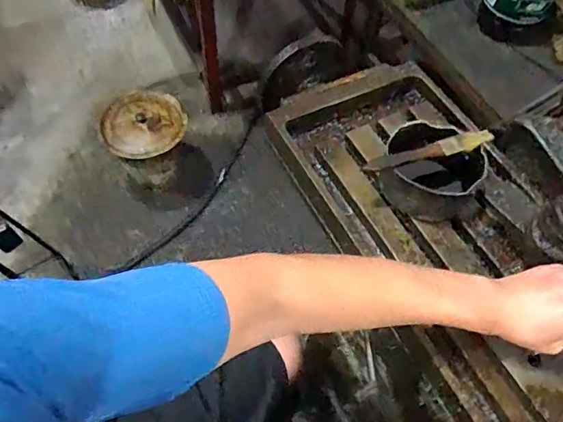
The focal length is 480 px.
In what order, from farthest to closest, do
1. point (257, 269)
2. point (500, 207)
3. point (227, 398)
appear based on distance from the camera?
1. point (227, 398)
2. point (500, 207)
3. point (257, 269)

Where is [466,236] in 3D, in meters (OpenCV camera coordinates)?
(0.212, 0.029, 0.552)

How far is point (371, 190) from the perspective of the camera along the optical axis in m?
0.570

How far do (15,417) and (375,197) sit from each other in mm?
437

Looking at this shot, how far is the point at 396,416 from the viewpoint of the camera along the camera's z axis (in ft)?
1.958

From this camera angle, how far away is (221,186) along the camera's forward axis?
5.253 ft

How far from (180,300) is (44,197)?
153.7cm

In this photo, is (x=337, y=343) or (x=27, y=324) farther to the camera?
(x=337, y=343)

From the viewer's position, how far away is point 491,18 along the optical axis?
1.373m

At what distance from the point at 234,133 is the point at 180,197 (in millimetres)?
415

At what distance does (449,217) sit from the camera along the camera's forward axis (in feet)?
1.806

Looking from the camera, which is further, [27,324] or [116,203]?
[116,203]

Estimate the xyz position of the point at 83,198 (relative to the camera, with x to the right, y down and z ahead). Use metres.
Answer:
(-0.666, -0.042, 1.617)

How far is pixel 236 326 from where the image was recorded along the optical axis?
12.48 inches

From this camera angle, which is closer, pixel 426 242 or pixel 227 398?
pixel 426 242

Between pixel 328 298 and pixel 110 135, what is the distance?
1.237 m

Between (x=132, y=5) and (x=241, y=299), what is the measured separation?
202.3 cm

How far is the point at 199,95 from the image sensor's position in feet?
6.327

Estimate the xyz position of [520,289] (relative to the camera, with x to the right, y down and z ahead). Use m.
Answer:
(0.204, 0.067, 0.411)

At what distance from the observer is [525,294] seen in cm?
40.5

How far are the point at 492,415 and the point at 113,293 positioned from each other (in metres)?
0.385

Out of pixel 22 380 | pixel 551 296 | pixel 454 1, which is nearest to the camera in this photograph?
pixel 22 380

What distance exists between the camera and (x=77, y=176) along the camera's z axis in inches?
62.21
